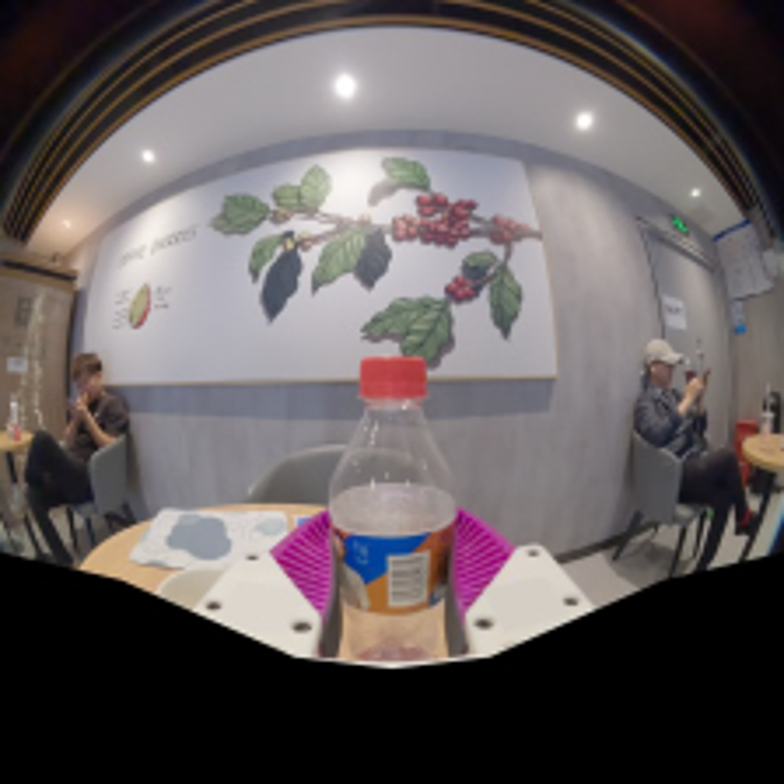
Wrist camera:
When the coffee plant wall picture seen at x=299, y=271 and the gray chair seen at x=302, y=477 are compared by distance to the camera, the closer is the gray chair.
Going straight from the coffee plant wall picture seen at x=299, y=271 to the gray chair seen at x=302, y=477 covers 88.6 cm.
